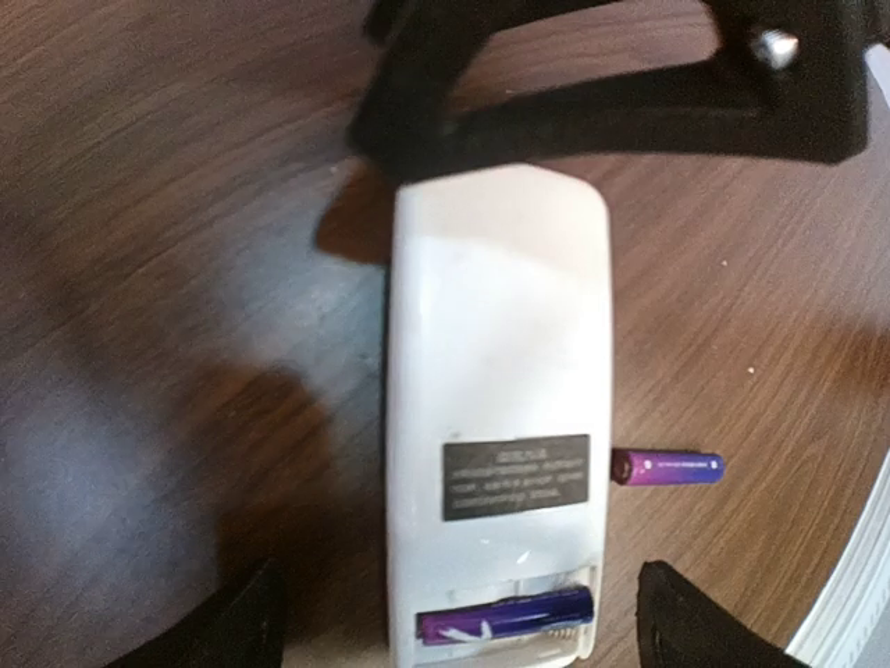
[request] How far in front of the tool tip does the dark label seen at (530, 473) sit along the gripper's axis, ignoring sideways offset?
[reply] 0.017 m ahead.
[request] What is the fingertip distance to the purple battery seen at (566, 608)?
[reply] I'd put it at 0.028 m.
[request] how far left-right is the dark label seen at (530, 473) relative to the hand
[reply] From here, 0.015 m to the right.
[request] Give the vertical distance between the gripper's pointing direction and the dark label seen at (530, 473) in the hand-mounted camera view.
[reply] Estimate: 0.020 m up.
